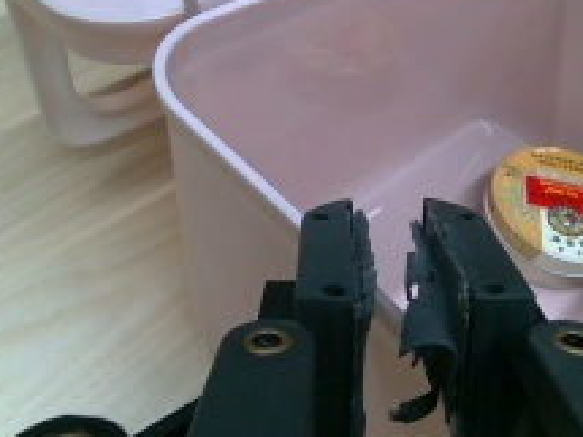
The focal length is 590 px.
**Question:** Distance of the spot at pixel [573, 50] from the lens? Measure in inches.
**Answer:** About 10.6 in

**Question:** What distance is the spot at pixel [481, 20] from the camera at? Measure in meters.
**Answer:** About 0.257 m

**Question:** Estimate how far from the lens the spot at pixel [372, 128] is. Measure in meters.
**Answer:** About 0.250 m

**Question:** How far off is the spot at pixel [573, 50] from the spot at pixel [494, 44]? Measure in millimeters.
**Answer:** About 37 mm

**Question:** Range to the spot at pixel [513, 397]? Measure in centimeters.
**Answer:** About 7.4 cm

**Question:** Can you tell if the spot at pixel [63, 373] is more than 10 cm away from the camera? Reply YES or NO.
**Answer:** YES

